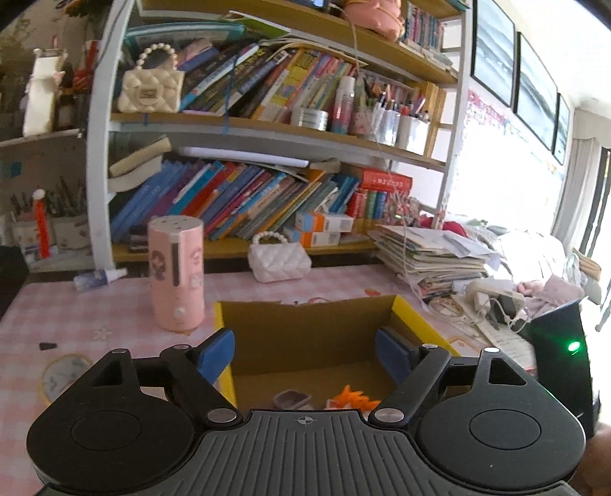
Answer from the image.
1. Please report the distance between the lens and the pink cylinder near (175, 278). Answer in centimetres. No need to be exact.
36 centimetres
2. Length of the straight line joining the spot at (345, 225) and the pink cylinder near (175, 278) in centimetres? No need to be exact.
50 centimetres
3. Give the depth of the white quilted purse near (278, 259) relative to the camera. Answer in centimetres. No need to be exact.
60 centimetres
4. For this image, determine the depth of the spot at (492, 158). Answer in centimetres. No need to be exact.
135 centimetres
